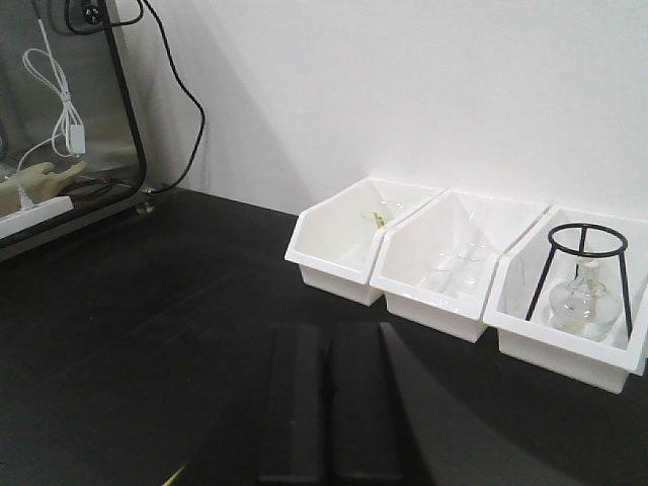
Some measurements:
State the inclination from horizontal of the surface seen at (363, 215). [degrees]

80°

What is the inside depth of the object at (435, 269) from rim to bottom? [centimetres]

10.0 cm

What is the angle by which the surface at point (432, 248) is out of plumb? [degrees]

4°

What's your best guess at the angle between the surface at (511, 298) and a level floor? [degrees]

82°

